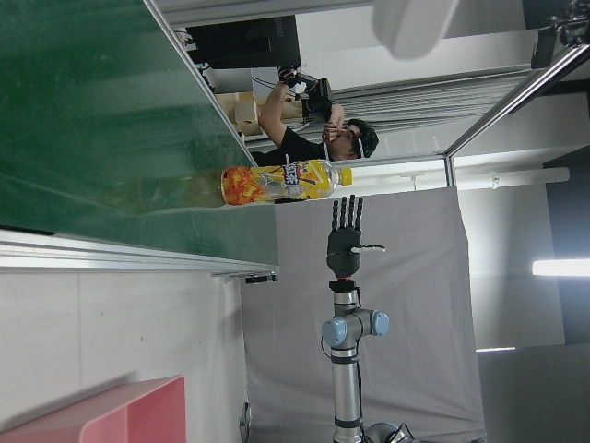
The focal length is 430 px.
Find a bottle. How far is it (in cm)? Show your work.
Position in the image: (310, 179)
Edge pixels: (285, 165), (288, 198)
Apparent span = sqrt((288 - 285)**2 + (198 - 165)**2) = 33 px
Physical span ~ 5.9 cm
Distance = focal length * physical span / apparent span = 430 * 5.9 / 33 = 76.9 cm
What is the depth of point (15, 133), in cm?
22.4
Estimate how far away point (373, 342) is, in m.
1.727
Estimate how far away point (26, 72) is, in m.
0.237
